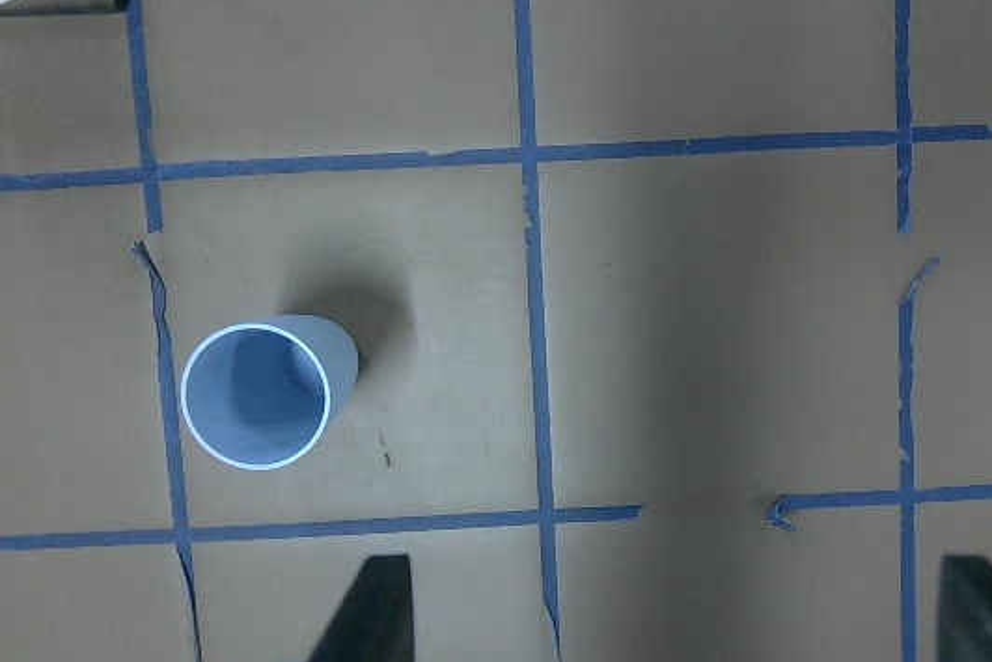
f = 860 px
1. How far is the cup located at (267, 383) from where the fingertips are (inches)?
17.6 in
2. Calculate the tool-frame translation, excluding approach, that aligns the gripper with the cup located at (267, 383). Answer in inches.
left: 8.8 in, down: 2.3 in
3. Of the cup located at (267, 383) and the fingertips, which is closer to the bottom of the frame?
the fingertips
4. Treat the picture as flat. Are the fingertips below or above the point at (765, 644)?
above
